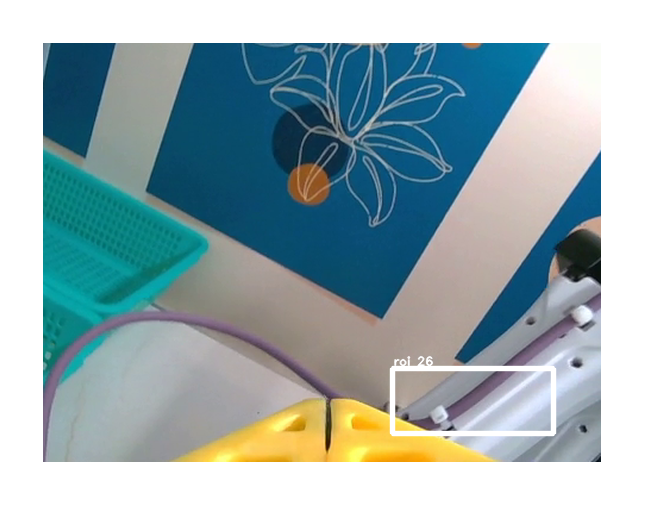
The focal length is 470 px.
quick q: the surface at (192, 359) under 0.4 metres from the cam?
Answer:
No.
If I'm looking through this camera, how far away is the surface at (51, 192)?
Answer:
0.737 metres.
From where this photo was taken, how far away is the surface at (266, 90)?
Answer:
0.637 metres.
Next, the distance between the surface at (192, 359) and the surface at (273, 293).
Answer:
0.160 metres.
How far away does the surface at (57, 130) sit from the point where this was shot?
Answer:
0.726 metres.
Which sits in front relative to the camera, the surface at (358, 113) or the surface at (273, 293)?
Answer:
The surface at (358, 113).
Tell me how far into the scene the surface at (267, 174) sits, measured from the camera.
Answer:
0.676 metres.
